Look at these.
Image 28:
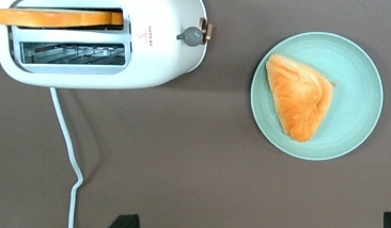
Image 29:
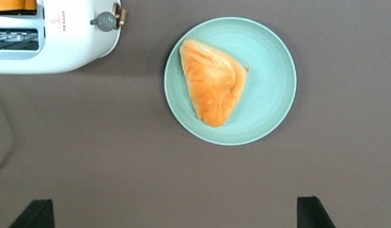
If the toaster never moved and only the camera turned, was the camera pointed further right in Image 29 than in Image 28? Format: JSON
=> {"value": "yes"}
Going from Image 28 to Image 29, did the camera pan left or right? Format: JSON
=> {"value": "right"}
